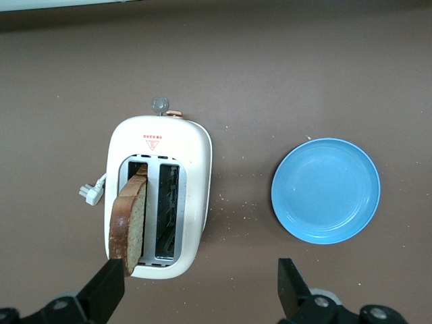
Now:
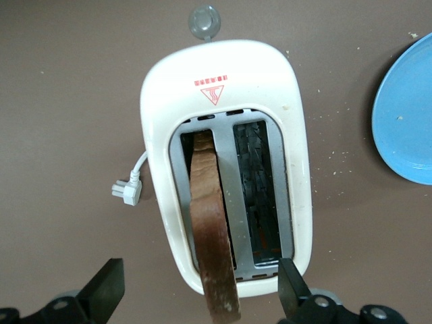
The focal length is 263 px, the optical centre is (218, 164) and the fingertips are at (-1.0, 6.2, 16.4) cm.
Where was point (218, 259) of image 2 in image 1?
[120, 228]
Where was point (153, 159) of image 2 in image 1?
[109, 172]
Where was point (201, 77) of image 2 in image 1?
[148, 133]
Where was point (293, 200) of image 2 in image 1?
[185, 217]
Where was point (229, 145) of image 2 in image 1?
[156, 175]
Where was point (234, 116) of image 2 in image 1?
[162, 159]
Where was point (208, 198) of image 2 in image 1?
[126, 197]
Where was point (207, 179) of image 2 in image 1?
[132, 188]
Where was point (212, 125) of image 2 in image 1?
[149, 161]
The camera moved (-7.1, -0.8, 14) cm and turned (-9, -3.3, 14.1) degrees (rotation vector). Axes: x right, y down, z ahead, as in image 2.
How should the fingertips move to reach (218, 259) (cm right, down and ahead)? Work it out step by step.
Match in image 1: (120, 228)
Lens distortion: small
Without the rotation = (120, 228) rotated by (9, 3.3, -14.1) degrees = (152, 204)
Shift in x = 152 - 218 = -66 px
Pixels from centre = 152 - 218 = -66 px
Depth = (focal length * move right - pixels from centre * move ahead) / shift = (263 * (-7.1) - (-66) * 14) / (-66) = (-1867.3 - (-924)) / (-66) = -943.3 / (-66) = 14.3 cm
Right of the camera = (x - centre x) * depth / focal length = (218 - 218) * 14.3 / 263 = 0.0 cm
Down from the camera = (y - centre y) * depth / focal length = (259 - 164) * 14.3 / 263 = 5.2 cm
Offset = (right, down, depth) - fingertips = (0.0, 5.2, 14.3) - (-1.0, 6.2, 16.4) = (1.0, -1.0, -2.1) cm
Would closing now pinch that exact spot? maybe
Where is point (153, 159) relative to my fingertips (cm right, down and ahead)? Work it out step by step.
Match in image 1: (109, 172)
Lens distortion: small
Without the rotation = (109, 172) rotated by (9, 3.3, -14.1) degrees = (126, 155)
Shift in x = 126 - 153 = -27 px
Pixels from centre = 126 - 218 = -92 px
Depth = (focal length * move right - pixels from centre * move ahead) / shift = (263 * (-7.1) - (-92) * 14) / (-27) = (-1867.3 - (-1288)) / (-27) = -579.3 / (-27) = 21.5 cm
Right of the camera = (x - centre x) * depth / focal length = (153 - 218) * 21.5 / 263 = -5.3 cm
Down from the camera = (y - centre y) * depth / focal length = (159 - 164) * 21.5 / 263 = -0.4 cm
Offset = (right, down, depth) - fingertips = (-5.3, -0.4, 21.5) - (-1.0, 6.2, 16.4) = (-4.3, -6.6, 5.1) cm
Would closing now pinch that exact spot? no
